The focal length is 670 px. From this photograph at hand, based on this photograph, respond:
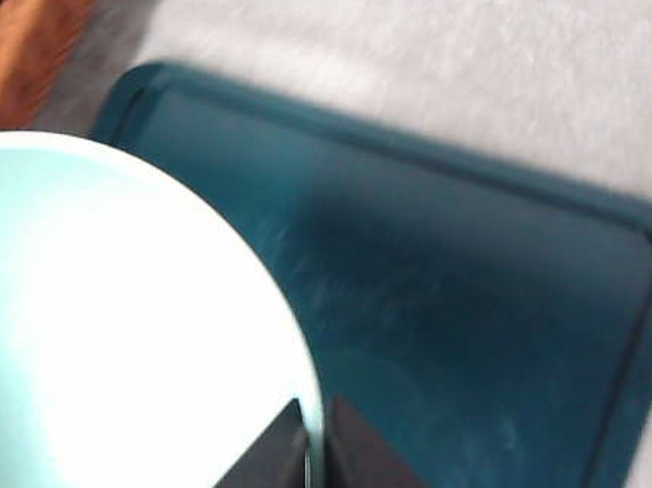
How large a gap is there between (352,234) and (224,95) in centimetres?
9.2

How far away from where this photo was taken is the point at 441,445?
0.261 m

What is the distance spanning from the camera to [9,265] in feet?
0.508

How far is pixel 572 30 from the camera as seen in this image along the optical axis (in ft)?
0.975

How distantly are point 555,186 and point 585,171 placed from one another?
0.053 ft

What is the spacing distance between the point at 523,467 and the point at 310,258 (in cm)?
11.9

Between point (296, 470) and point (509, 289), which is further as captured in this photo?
point (509, 289)

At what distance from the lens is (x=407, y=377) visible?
0.270 metres

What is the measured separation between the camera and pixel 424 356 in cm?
27.1

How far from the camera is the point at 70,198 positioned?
0.461ft

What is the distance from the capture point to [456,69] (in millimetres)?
303

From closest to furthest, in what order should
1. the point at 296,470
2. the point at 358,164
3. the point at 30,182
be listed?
the point at 296,470 < the point at 30,182 < the point at 358,164

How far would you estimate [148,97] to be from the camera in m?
0.325

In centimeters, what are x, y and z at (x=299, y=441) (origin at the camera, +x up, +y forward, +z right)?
(-3.0, 10.2, -0.4)

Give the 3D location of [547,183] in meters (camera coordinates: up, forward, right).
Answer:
(0.025, 0.277, 0.090)

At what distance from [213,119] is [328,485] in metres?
0.237

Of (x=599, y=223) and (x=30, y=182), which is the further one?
(x=599, y=223)

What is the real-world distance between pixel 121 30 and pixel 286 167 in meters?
0.119

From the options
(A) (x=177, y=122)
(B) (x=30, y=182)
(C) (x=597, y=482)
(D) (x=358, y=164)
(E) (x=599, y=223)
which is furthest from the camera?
(A) (x=177, y=122)

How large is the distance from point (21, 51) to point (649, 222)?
26.5 centimetres

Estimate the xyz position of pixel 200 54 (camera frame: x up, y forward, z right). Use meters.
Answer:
(0.093, 0.329, -0.061)

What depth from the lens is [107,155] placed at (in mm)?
124
